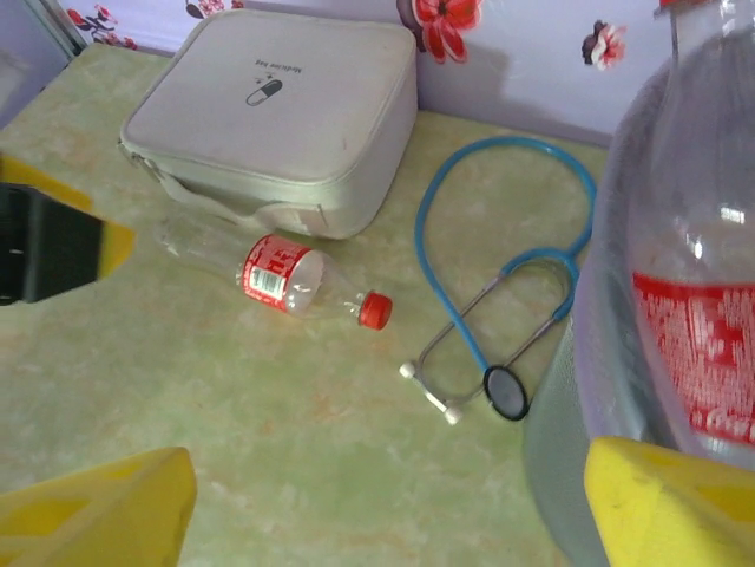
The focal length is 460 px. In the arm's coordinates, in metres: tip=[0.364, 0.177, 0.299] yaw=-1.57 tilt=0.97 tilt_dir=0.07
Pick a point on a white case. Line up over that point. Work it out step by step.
White case: pixel (278, 117)
Spot straight below the gripper: (433, 527)
Gap right in the picture: about -0.114 m
Gap up in the picture: about 0.337 m
Picture right, in the arm's axes = (cos(yaw), sin(yaw)) = (cos(-1.57), sin(-1.57)) = (0.001, -1.000)
Picture up, in the arm's axes = (-sin(yaw), cos(yaw)) = (1.000, 0.001)
Move = gap right * picture right + gap up * picture up = -0.114 * (0.001, -1.000) + 0.337 * (1.000, 0.001) = (0.337, 0.114) m
Target = tip + move = (0.364, 0.177) + (0.337, 0.114) = (0.701, 0.291) m
Length of the move = sqrt(0.337^2 + 0.114^2) = 0.356 m
Already lined up (within 0.02 m)? 0.356 >= 0.02, so no
